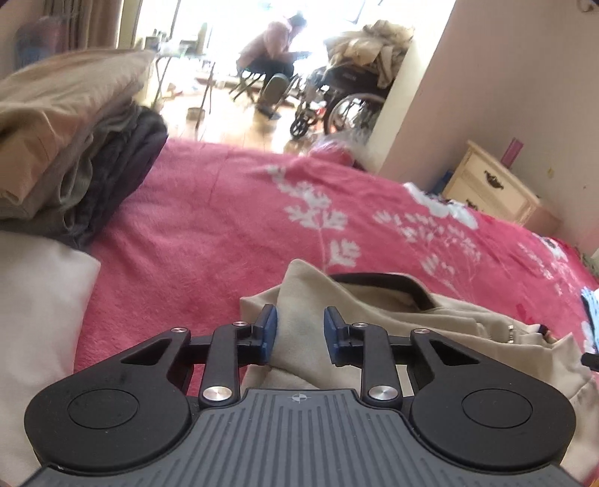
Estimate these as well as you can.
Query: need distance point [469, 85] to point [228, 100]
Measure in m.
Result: 1.93 m
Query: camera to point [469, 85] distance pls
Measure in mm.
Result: 1143 mm
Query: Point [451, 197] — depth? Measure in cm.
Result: 140 cm
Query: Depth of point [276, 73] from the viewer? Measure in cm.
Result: 202 cm
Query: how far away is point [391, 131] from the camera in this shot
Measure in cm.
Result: 142 cm
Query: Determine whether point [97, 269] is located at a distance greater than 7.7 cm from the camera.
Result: yes
